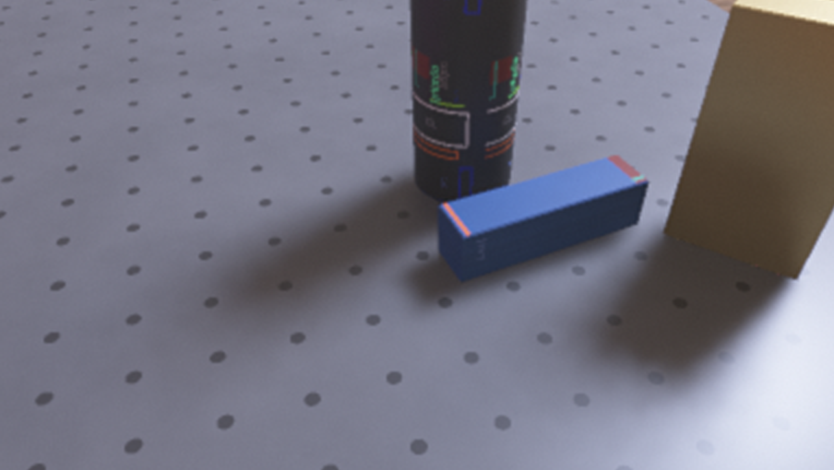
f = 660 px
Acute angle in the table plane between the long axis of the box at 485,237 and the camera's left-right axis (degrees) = 24
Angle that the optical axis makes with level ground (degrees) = 40
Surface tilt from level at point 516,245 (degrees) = 90
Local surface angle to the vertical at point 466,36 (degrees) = 0
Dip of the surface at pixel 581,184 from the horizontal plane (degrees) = 0
